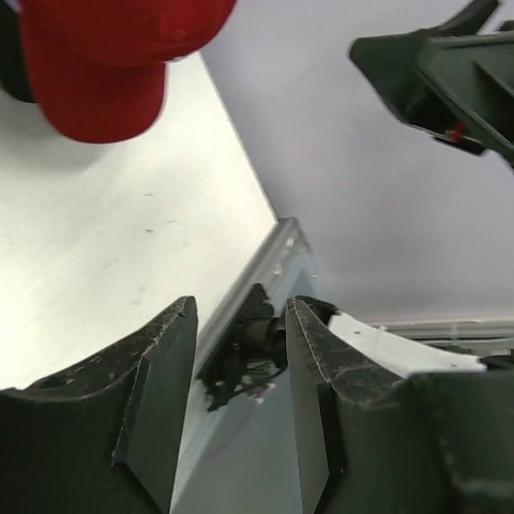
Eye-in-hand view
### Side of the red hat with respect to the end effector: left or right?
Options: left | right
left

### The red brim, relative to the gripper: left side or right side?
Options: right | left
left

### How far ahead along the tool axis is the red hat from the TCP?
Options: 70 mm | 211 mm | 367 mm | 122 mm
211 mm

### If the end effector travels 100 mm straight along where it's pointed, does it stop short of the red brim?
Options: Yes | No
Yes

